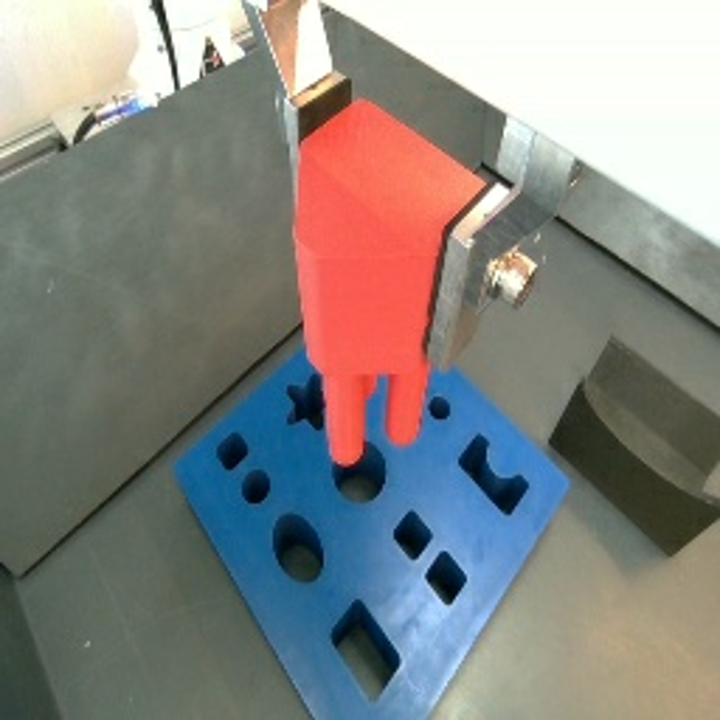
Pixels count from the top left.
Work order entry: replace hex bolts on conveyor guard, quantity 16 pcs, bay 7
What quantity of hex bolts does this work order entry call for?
It calls for 16 pcs of hex bolts.
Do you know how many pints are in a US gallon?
There are 8 pints in a US gallon.
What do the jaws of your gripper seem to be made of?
Metal
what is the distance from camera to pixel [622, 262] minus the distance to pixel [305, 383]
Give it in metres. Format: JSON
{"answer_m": 0.152}
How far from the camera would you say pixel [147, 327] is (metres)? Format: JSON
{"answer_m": 0.348}
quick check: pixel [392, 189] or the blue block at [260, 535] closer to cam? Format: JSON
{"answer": "pixel [392, 189]"}
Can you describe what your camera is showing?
A gripper is holding a red block with peg-like legs above a blue board with holes of various shapes, with a dark curved block lying off to the right on a grey surface.
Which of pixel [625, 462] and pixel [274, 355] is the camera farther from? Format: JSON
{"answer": "pixel [274, 355]"}
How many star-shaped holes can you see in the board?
There is one star-shaped hole.
